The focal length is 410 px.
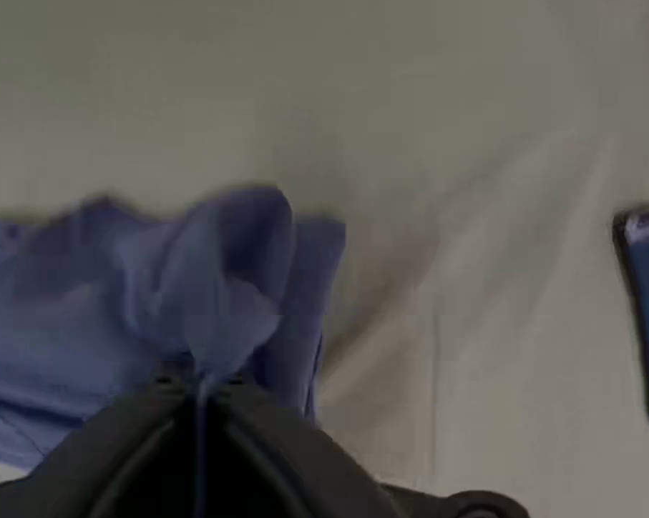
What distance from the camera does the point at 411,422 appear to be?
0.200 meters

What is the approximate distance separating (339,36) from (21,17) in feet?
0.996

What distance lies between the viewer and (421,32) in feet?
0.960

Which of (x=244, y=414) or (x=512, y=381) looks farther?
(x=512, y=381)

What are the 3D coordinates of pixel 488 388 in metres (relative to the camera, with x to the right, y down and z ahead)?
(0.091, 0.071, 0.210)

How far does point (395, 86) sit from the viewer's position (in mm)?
269

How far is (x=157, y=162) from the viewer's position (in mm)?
227

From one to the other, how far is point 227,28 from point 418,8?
6.59 inches

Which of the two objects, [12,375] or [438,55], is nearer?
[12,375]

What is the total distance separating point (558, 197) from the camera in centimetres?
25.4

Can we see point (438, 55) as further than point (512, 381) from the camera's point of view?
Yes

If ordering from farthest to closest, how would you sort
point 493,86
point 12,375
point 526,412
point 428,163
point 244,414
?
point 493,86
point 428,163
point 526,412
point 12,375
point 244,414

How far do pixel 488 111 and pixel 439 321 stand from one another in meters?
0.154

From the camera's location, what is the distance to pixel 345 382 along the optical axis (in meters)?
0.202

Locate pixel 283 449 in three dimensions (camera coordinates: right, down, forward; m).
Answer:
(-0.006, 0.036, 0.073)

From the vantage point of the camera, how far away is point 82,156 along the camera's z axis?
22.1cm

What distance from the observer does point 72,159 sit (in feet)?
0.717

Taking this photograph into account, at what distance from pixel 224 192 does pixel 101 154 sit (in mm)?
87

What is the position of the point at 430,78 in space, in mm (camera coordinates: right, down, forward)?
(83, -125, 275)

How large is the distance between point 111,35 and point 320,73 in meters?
0.175

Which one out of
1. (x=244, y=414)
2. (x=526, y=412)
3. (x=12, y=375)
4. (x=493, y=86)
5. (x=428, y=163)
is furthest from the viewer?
(x=493, y=86)

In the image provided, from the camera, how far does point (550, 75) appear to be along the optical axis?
0.292m

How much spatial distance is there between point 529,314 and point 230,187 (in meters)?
0.192
